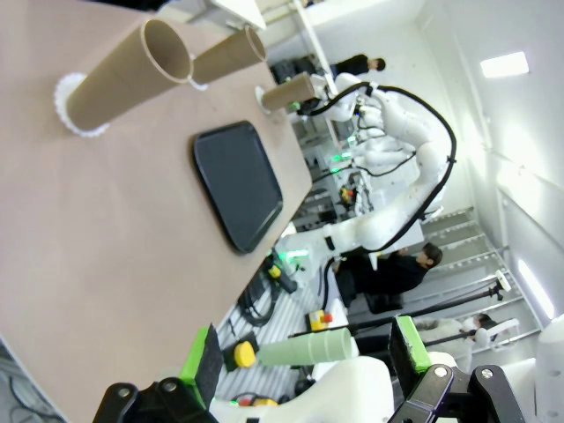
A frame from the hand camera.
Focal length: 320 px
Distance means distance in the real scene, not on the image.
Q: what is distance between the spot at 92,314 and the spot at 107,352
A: Approximately 0.05 meters.
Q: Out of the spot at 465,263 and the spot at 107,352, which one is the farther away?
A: The spot at 465,263 is the farther one.
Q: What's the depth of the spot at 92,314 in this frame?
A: Its depth is about 0.30 meters.
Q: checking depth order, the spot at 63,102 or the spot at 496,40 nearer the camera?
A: I'd say the spot at 63,102.
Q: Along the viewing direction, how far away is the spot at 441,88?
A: About 4.27 meters from the camera.
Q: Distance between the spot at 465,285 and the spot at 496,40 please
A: It comes to 3.08 meters.
